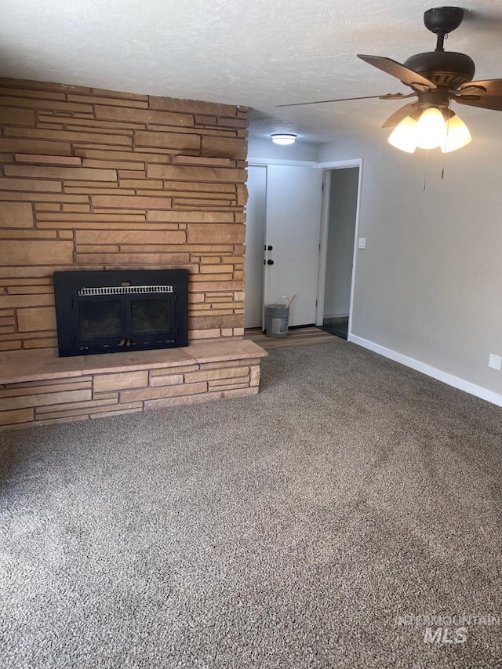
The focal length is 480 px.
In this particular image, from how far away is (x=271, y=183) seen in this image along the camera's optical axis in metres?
5.65

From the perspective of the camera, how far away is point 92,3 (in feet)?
6.52

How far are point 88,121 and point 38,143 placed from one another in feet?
1.27

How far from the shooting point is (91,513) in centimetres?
239

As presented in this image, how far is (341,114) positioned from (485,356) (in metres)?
2.33

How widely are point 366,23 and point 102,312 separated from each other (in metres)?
2.59

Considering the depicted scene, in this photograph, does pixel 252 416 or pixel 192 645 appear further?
pixel 252 416

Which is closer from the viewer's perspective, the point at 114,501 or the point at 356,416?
the point at 114,501

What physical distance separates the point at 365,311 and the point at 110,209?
9.85ft

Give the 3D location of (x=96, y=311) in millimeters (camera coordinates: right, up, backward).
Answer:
(-1186, 174, -3676)

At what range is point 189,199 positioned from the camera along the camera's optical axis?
3.87 m

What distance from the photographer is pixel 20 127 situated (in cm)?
331

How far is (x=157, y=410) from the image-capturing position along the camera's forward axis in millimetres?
3621

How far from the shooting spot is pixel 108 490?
8.50 feet

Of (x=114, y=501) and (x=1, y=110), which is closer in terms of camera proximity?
(x=114, y=501)

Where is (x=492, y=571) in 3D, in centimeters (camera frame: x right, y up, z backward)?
(104, -102, -206)

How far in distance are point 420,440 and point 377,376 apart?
4.18ft

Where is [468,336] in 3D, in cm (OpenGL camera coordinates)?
(185, -1, -407)

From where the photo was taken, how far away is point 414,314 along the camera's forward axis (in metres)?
4.66

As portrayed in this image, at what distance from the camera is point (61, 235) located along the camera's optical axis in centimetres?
355

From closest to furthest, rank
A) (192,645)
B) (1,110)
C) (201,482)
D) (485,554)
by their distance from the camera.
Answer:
(192,645), (485,554), (201,482), (1,110)

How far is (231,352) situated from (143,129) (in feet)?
6.00

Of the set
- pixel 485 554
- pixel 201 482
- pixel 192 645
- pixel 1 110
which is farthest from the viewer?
pixel 1 110
